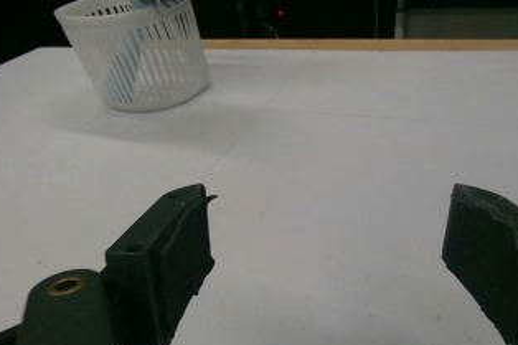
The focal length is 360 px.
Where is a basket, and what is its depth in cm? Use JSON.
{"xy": [139, 58], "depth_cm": 32.6}
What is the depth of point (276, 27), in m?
1.981
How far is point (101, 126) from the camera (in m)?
0.356
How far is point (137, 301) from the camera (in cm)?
6.9
